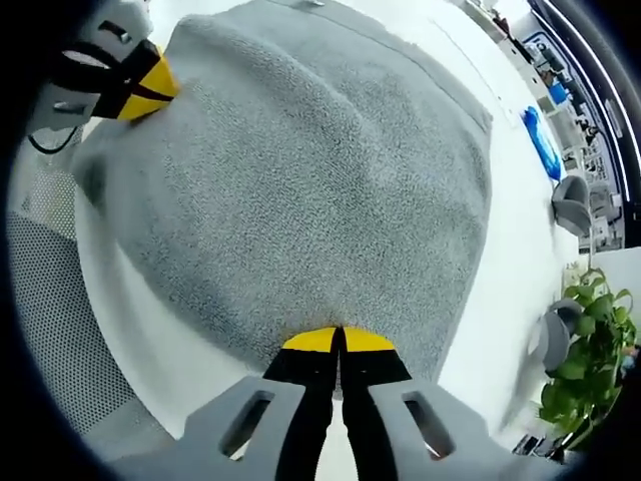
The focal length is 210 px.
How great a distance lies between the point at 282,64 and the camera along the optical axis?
0.119 metres

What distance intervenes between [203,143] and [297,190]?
6.8 cm

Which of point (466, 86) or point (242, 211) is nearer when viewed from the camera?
point (242, 211)

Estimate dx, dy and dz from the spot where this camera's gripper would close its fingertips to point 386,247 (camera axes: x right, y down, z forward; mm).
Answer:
(23, -47, 2)

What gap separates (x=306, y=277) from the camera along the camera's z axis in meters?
0.114

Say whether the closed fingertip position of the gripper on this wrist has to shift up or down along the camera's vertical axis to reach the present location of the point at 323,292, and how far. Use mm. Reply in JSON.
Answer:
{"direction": "up", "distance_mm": 23}

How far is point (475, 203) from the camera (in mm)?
161

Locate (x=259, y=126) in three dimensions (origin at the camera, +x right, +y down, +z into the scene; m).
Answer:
(-0.045, -0.066, 0.114)

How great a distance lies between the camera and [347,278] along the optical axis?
0.120 meters

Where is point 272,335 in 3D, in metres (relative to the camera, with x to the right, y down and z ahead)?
(-0.033, 0.056, 0.104)

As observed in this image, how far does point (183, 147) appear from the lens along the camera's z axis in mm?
99

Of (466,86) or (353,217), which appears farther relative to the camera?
(466,86)

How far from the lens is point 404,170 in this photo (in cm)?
14.0

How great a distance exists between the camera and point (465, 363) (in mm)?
150

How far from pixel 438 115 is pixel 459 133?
0.030 m

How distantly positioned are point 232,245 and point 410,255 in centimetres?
11.0

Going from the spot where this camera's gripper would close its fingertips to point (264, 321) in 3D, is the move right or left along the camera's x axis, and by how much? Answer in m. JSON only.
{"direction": "left", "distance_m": 0.048}

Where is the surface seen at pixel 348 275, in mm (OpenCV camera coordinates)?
(9, 24, 121)

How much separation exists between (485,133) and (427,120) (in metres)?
0.111

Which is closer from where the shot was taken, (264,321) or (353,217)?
(264,321)

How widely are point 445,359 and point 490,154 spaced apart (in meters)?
0.225

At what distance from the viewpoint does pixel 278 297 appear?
0.354 ft

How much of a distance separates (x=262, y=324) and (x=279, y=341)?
1.4 centimetres

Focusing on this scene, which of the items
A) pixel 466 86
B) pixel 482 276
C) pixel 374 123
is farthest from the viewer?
pixel 466 86

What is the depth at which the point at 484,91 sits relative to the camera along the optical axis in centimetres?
21.6

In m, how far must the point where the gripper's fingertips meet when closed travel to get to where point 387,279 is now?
0.035

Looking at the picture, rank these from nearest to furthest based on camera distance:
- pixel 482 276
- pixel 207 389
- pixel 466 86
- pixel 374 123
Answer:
pixel 207 389, pixel 374 123, pixel 482 276, pixel 466 86
